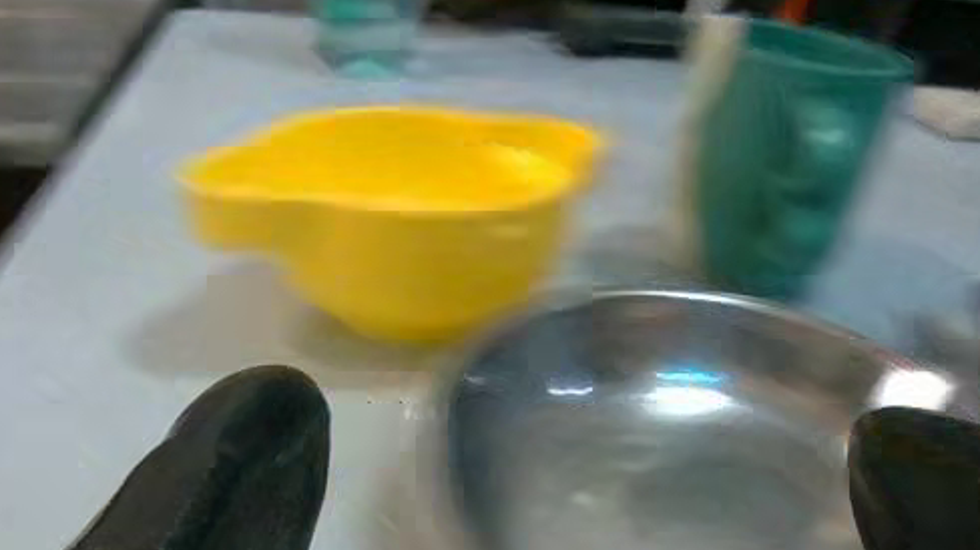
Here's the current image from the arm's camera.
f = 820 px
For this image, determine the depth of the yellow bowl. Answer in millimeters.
230 millimeters
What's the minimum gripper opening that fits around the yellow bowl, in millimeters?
108 millimeters
